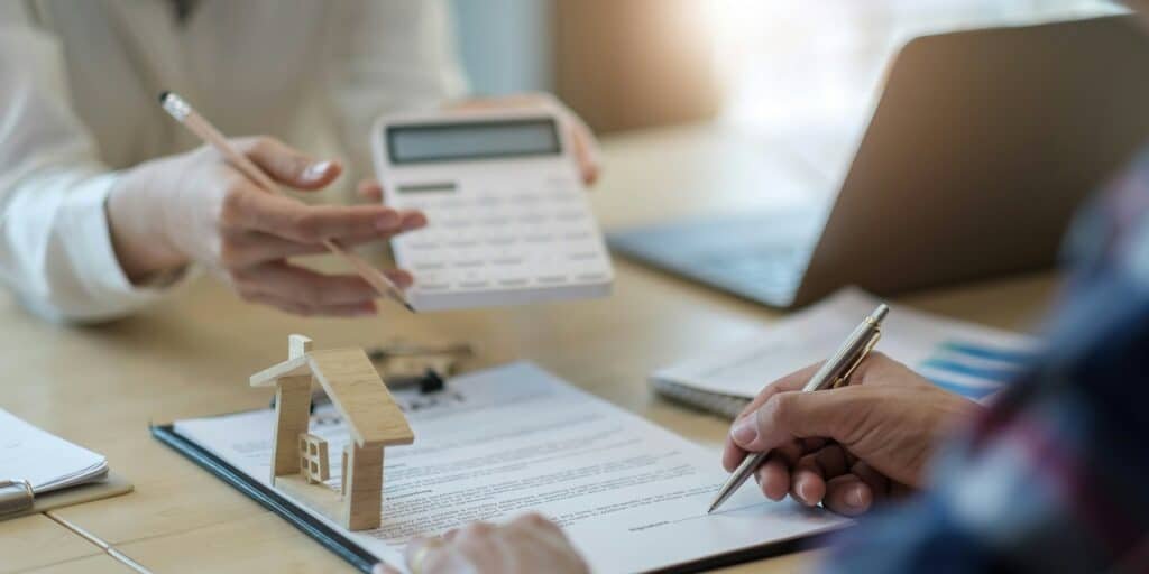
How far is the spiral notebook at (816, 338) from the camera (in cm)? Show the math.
Opposite edges: (652, 375), (1033, 345)
Actual size ≈ 25.1 cm
Size in pixels = √((1033 - 652)² + (375 - 345)²) = 382 px
Focal length ≈ 2410 px
Distance from the camera = focal length × actual size / size in pixels = 2410 × 25.1 / 382 = 158.4 cm
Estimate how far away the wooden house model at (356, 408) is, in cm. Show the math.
Opposite edges: (350, 348), (350, 531)
Actual size ≈ 9.8 cm
Size in pixels = 531 - 348 = 183 px
Distance from the camera = focal length × actual size / size in pixels = 2410 × 9.8 / 183 = 129.1 cm
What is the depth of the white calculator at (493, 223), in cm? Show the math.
Opposite edges: (390, 239), (604, 241)
Actual size ≈ 14.2 cm
Size in pixels = √((604 - 390)² + (241 - 239)²) = 214 px
Distance from the camera = focal length × actual size / size in pixels = 2410 × 14.2 / 214 = 159.9 cm
